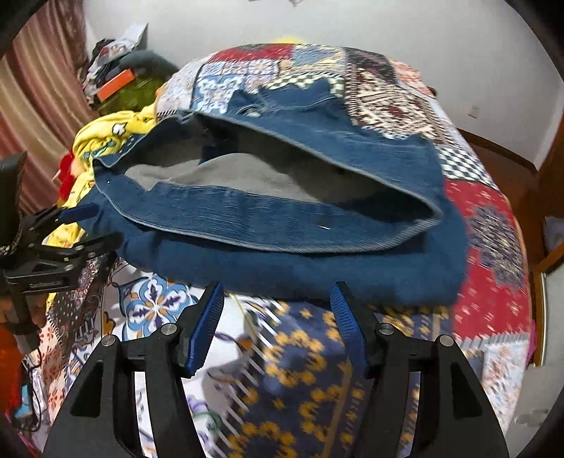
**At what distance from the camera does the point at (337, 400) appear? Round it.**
11 centimeters.

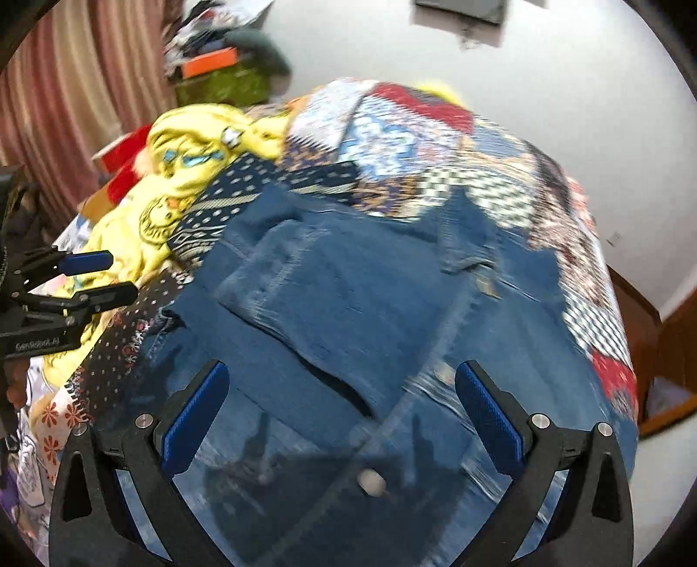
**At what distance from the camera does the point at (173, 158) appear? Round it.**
36 centimeters.

